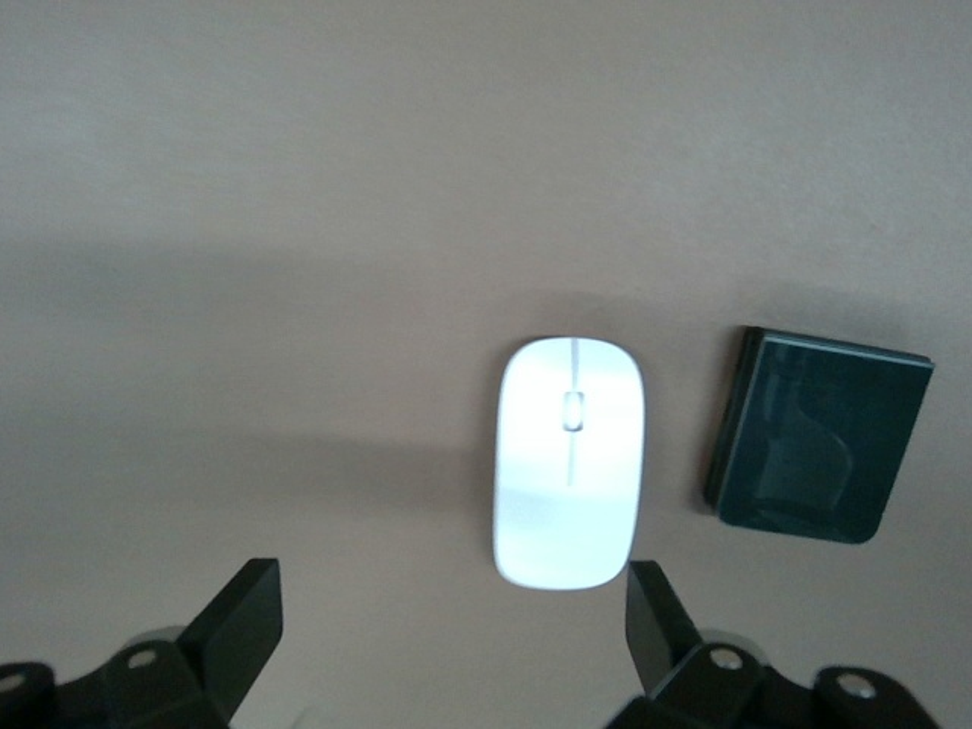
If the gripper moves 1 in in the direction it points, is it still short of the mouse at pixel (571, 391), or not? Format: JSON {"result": true}
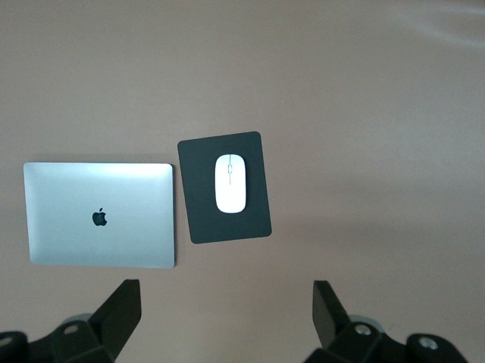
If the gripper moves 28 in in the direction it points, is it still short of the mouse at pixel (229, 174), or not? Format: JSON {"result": false}
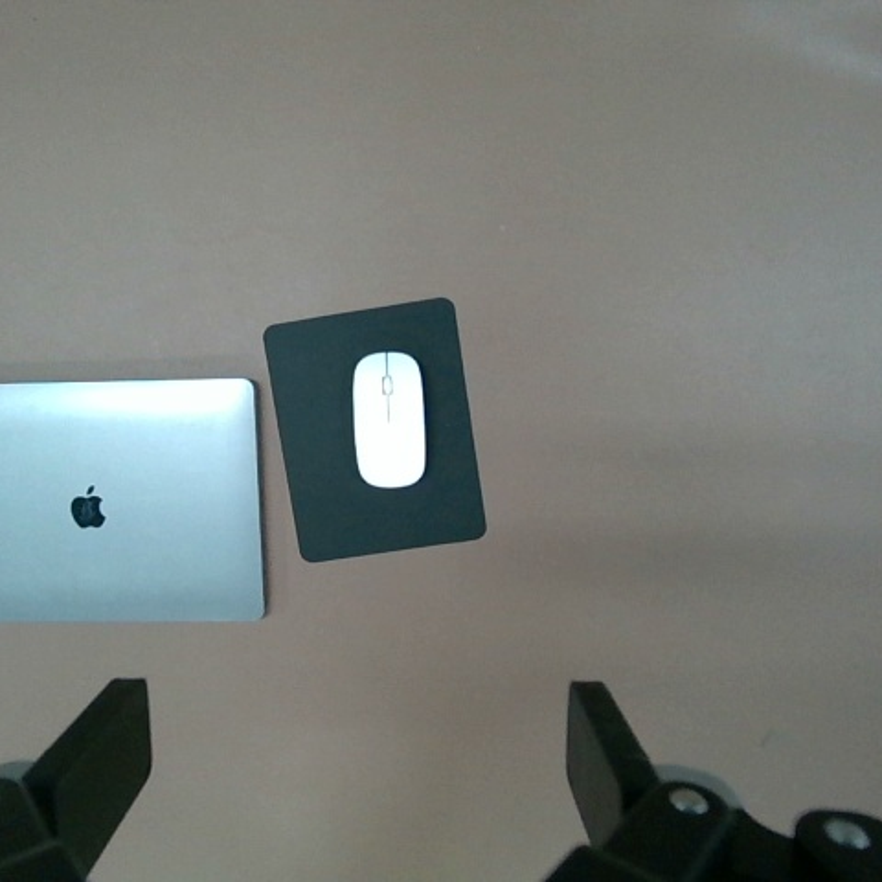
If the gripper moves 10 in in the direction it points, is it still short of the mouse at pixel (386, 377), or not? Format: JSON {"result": true}
